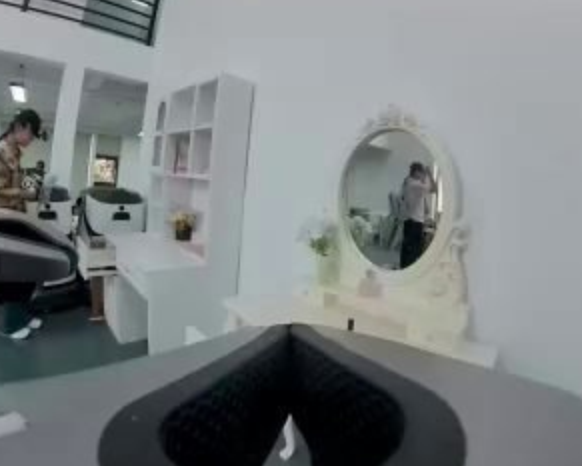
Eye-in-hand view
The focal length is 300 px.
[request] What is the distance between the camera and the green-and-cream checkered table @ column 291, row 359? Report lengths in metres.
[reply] I can't find the green-and-cream checkered table in this picture.
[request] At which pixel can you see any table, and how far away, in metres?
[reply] column 383, row 311, 1.12 m
